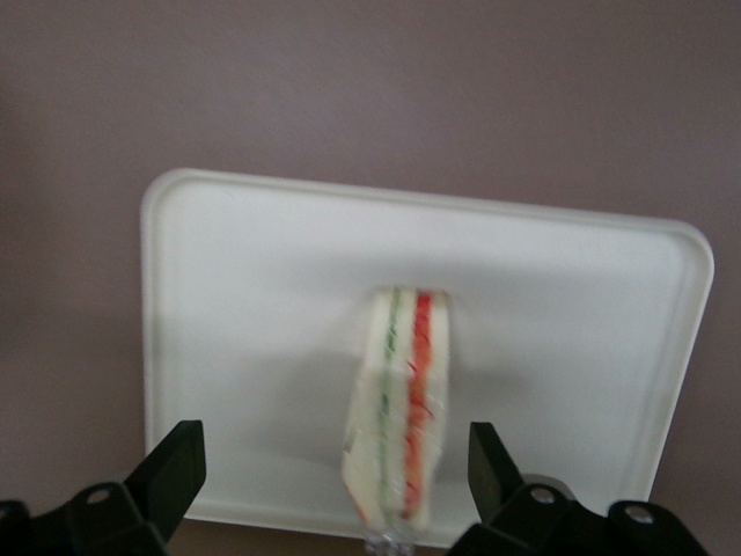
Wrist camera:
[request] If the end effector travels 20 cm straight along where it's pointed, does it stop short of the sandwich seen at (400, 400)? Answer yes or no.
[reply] no
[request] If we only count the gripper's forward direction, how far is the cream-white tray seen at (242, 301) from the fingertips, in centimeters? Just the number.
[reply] 16.0
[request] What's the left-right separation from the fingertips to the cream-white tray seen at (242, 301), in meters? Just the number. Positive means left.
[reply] 0.080
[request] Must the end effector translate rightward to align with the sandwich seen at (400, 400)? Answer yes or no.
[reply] yes
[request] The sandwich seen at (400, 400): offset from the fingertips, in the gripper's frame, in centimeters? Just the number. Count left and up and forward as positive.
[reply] [-2.8, -3.2, 9.5]
